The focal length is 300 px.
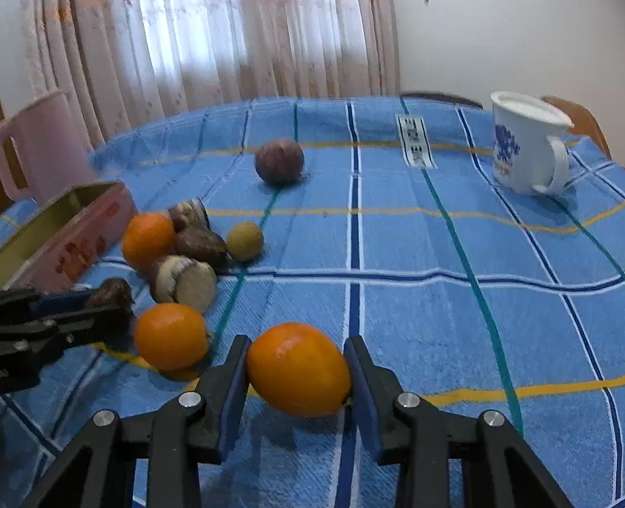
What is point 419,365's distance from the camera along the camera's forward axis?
12.6 cm

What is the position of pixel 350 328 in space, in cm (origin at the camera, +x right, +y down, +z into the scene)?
(2.0, 3.9, 15.0)

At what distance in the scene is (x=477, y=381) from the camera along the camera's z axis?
112 millimetres

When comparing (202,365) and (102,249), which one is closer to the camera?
(202,365)

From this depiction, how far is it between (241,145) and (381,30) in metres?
2.166

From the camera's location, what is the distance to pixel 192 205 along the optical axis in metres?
0.220

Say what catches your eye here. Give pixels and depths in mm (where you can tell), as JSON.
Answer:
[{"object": "small orange", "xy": [298, 368], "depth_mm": 91}, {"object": "pink pitcher", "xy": [39, 147]}]

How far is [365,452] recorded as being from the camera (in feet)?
0.321

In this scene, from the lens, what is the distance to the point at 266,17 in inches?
43.25

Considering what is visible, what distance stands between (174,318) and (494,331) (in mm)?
166

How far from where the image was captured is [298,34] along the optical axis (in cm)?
129.8

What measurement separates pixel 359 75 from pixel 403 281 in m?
2.072

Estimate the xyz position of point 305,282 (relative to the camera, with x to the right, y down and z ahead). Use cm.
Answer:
(-0.4, 1.8, 18.0)

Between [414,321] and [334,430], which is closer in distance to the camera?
[334,430]

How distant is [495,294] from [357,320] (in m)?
0.088

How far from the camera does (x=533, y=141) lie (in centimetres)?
21.6

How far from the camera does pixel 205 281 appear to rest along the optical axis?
0.168 meters

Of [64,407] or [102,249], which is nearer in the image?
[64,407]
